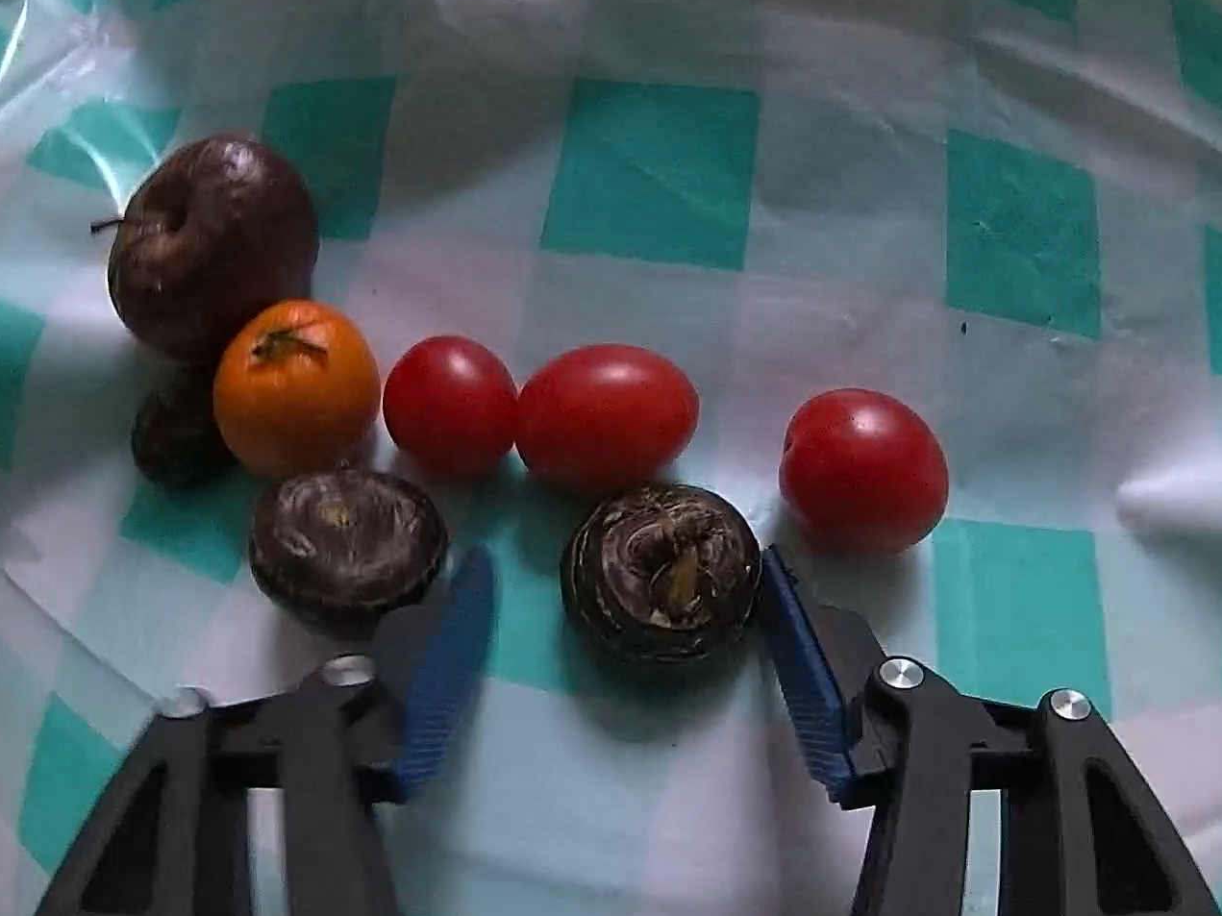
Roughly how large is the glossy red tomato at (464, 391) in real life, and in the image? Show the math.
True span: about 3.1 cm
Edges: (413, 458), (493, 354)
Span in the image = sqrt((493 - 413)^2 + (458 - 354)^2) = 131 px
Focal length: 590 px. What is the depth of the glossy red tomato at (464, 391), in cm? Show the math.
Distance from the camera = focal length * true span / span in the image = 590 * 3.1 / 131 = 14.0 cm
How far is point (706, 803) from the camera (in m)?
0.097
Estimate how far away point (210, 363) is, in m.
0.130
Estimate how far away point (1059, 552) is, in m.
0.127
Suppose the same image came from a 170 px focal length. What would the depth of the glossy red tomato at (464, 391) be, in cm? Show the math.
Distance from the camera = focal length * true span / span in the image = 170 * 3.1 / 131 = 4.0 cm
